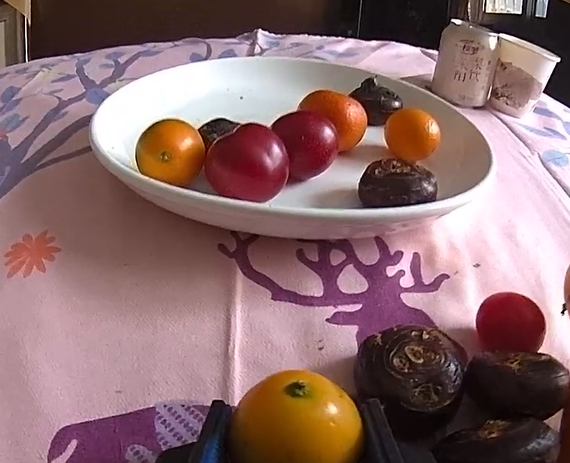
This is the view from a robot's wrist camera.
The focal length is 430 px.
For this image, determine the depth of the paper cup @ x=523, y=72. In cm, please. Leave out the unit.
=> 39.1
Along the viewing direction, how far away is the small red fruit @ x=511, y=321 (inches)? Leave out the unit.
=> 6.0
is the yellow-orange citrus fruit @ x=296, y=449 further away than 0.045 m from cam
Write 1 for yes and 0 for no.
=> 1
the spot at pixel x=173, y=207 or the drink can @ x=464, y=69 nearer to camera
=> spot at pixel x=173, y=207
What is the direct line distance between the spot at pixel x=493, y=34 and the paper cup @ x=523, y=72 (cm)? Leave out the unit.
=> 5.2
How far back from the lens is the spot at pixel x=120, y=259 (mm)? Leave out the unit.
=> 194
